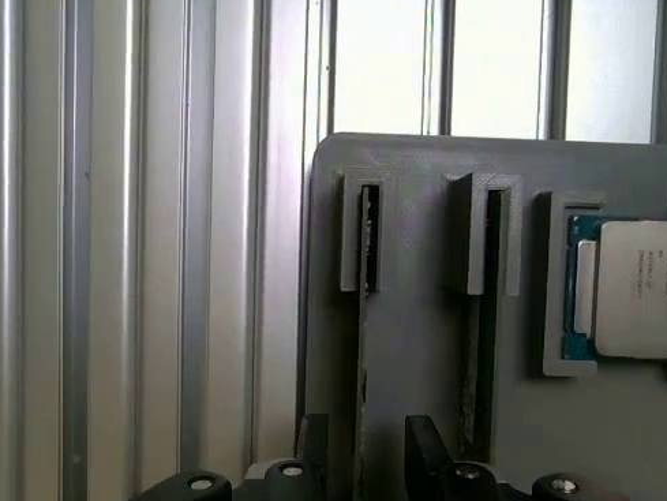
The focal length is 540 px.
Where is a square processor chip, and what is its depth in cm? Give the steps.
Pixel: (647, 281)
Edge pixels: (646, 358), (650, 221)
Span in pixels = sqrt((650 - 646)^2 + (358 - 221)^2) = 137 px
Actual span ≈ 4.2 cm
Depth = focal length * actual span / span in pixels = 540 * 4.2 / 137 = 16.6 cm
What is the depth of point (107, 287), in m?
0.182
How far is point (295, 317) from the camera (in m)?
0.183
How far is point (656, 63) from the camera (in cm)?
18.5
